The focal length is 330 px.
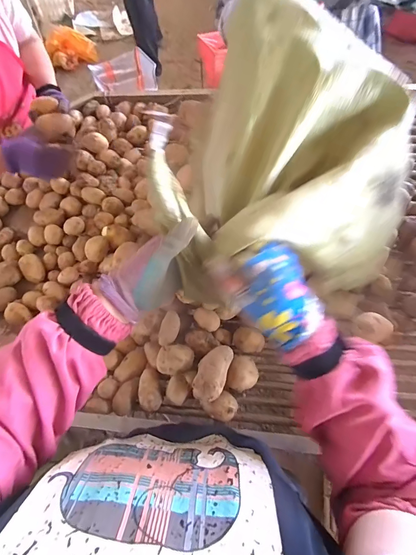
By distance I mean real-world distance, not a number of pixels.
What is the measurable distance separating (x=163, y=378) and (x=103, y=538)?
482mm

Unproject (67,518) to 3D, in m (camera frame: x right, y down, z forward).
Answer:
(-0.109, 0.186, 0.257)

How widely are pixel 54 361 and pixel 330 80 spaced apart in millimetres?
484

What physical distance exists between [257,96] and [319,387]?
388mm

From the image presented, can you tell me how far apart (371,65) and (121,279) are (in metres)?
0.444

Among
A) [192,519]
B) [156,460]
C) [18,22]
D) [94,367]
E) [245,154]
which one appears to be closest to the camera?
[192,519]

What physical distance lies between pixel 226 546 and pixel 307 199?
35.3 cm

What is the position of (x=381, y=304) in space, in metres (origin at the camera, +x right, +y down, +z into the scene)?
(0.377, 0.058, 0.725)

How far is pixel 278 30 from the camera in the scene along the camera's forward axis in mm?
483

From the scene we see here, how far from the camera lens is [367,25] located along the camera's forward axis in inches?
37.75

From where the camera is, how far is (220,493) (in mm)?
293

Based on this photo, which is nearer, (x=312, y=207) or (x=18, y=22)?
(x=312, y=207)

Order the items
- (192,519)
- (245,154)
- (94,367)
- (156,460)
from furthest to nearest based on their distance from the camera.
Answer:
(245,154) → (94,367) → (156,460) → (192,519)

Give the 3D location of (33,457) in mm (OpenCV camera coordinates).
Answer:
(-184, 190, 351)

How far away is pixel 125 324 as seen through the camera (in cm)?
39.7

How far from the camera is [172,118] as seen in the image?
1.041 metres

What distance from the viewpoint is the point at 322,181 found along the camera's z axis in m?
0.413

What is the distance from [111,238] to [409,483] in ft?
2.387

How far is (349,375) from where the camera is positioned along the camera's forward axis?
332mm

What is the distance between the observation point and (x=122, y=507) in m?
0.269

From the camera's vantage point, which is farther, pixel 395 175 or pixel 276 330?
pixel 395 175

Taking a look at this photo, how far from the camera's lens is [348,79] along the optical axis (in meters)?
0.449

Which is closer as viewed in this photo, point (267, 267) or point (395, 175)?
point (267, 267)
